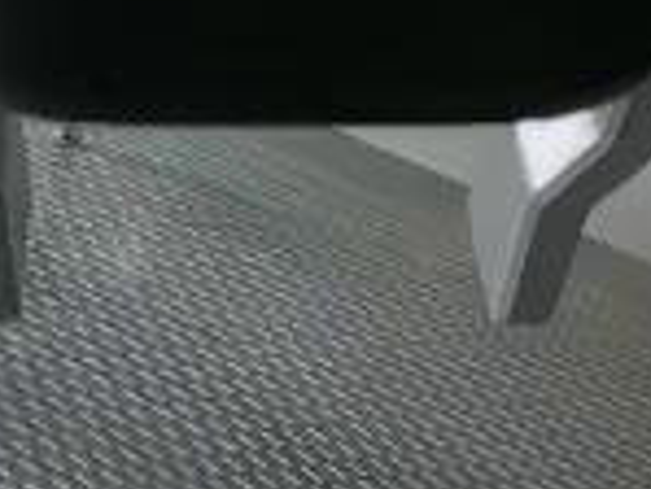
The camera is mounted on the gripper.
estimated 3D distance, the surface at 408,277 to the surface at 181,334: 18.1 centimetres
the surface at 159,246 → the surface at 325,189 length: 15.5 centimetres
estimated 3D distance, the surface at 535,368 to the surface at 85,154: 33.2 centimetres
the surface at 181,334 camera range: 79.9 centimetres
lens-to-surface at 85,154 distance: 91.4 centimetres
camera-to-surface at 251,146 distance: 98.0 centimetres
distance from camera to the surface at 408,277: 90.8 centimetres
